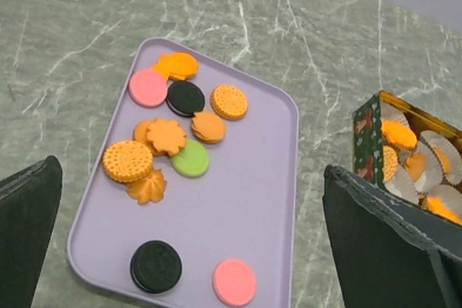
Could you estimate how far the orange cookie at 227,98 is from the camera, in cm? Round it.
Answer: 56 cm
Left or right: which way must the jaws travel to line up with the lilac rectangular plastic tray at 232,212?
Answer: right
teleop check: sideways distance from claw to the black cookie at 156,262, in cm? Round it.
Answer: left: 4 cm
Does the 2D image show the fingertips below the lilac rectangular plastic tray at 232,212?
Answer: no
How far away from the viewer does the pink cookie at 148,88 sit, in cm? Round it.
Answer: 52 cm
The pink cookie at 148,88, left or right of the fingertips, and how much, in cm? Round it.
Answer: left: 6 cm
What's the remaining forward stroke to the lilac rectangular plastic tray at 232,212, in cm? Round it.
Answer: 15 cm
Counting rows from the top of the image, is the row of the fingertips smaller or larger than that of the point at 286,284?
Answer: smaller
